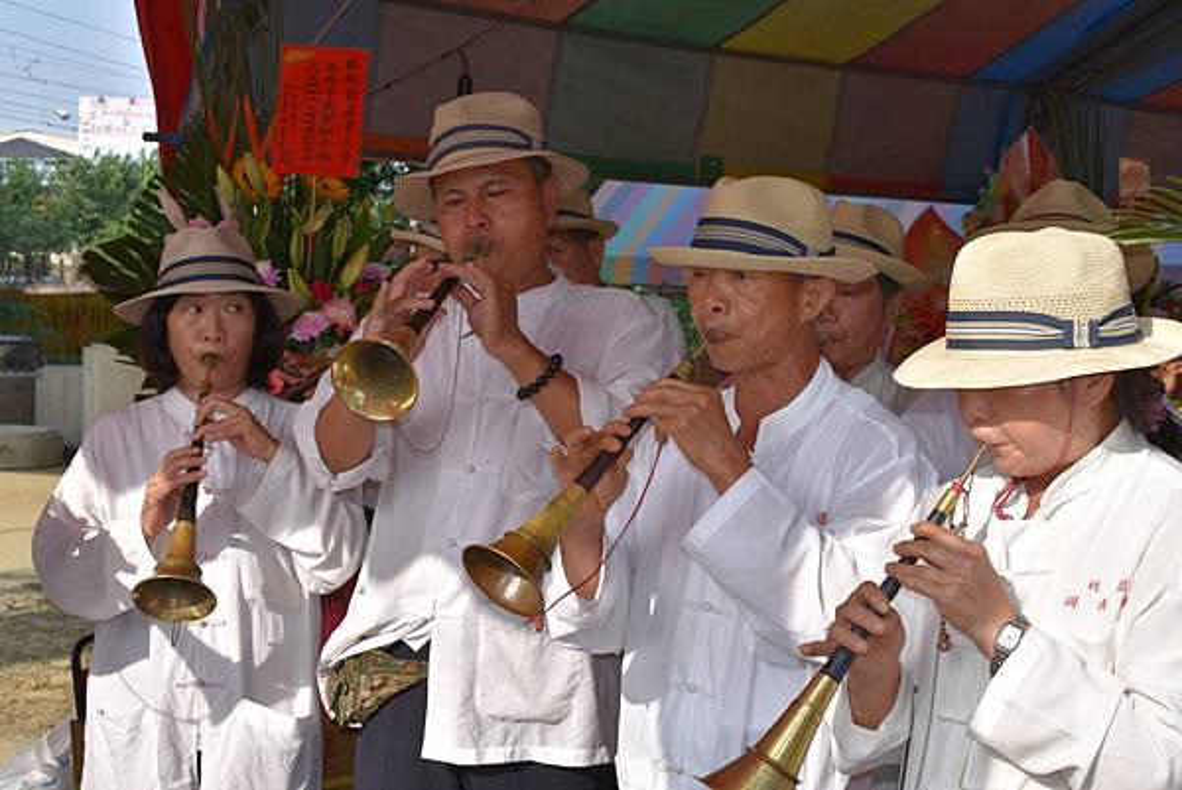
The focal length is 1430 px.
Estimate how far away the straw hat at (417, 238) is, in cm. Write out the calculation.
Edges: (391, 232), (444, 245)
Real size: about 14.5 cm
Size in the image = sqrt((444 - 391)^2 + (245 - 232)^2) = 55 px
Distance = focal length * real size / size in the image = 1430 * 14.5 / 55 = 377.0 cm
